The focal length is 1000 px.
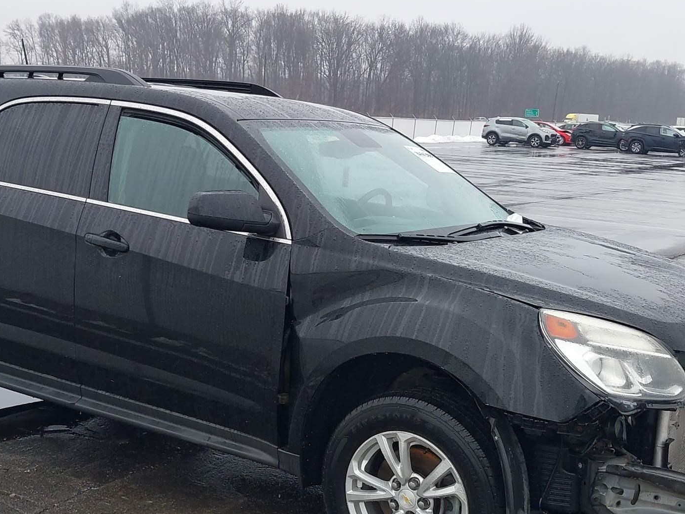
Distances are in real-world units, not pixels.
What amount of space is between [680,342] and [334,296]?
1.33 m

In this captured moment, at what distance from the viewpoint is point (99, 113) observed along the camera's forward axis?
488 cm

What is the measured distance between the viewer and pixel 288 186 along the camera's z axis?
4262mm

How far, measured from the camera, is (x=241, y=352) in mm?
4204

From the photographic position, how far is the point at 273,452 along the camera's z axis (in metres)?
4.20

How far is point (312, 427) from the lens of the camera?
411 centimetres

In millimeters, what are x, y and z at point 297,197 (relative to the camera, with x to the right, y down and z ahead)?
(-189, -248, 4227)

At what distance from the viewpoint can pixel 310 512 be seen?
4.67 m

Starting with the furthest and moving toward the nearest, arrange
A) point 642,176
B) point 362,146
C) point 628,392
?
point 642,176 → point 362,146 → point 628,392

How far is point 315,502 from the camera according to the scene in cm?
479

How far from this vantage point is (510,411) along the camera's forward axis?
3.52m

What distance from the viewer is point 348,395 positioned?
415cm

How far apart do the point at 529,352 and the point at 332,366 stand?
2.70 ft

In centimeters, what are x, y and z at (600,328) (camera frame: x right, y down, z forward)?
(94, 26, 361)

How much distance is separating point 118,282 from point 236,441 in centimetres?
92

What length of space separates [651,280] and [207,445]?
2.04 meters

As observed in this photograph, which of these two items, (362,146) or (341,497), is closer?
(341,497)

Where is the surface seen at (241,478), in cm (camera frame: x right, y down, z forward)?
(-52, 114, 506)

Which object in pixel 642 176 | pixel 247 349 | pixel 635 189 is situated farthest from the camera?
pixel 642 176

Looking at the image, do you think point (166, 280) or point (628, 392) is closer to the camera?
point (628, 392)

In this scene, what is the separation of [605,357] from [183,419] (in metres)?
1.92

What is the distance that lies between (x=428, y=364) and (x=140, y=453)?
2.16m

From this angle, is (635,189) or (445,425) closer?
(445,425)
